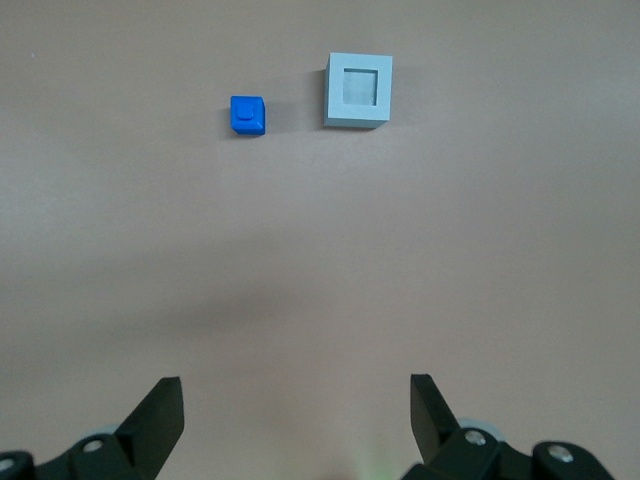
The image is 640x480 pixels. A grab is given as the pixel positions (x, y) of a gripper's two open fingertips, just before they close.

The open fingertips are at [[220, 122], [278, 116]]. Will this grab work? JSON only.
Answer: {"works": true}

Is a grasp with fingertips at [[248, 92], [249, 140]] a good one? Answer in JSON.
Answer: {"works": true}

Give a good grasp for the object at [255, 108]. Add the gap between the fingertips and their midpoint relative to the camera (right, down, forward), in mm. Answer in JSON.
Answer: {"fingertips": [[225, 116], [271, 116]], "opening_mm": 68, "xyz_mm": [-113, -186, 577]}

